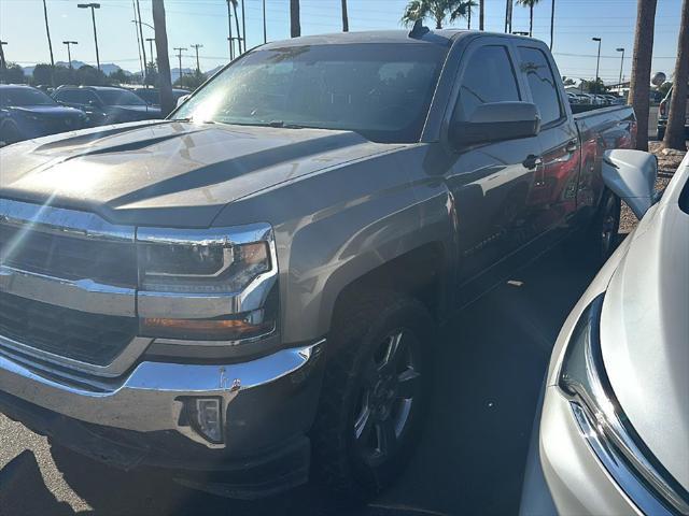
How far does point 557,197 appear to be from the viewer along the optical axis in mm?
4551

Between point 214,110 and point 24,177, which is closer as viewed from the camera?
point 24,177

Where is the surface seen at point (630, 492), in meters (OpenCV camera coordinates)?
(0.64, 0.53, 1.42)

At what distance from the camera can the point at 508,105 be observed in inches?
121

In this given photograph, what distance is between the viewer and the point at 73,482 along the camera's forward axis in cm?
288

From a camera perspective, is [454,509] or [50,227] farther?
[454,509]

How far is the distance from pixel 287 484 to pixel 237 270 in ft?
2.48

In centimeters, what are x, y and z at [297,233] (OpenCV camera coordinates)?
(-16, -8, 215)

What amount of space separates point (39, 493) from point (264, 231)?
1.73 m

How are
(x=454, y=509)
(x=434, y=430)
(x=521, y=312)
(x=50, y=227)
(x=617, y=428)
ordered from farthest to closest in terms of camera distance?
(x=521, y=312) > (x=434, y=430) > (x=454, y=509) > (x=50, y=227) > (x=617, y=428)

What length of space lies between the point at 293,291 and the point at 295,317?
0.29ft

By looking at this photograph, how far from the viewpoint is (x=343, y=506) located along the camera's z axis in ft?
8.78

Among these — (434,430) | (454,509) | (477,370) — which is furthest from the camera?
(477,370)

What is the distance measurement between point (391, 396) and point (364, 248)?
0.77 m

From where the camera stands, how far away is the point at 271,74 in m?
3.89

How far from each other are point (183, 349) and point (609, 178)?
108 inches

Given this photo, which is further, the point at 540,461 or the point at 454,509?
the point at 454,509

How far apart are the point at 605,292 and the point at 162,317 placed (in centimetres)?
143

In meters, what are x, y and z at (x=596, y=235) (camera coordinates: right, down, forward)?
(2.32, -0.20, 5.84)

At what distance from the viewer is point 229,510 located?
8.95ft

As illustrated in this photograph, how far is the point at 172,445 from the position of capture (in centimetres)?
208

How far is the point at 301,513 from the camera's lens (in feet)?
8.83

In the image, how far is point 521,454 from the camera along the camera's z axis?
3105 mm
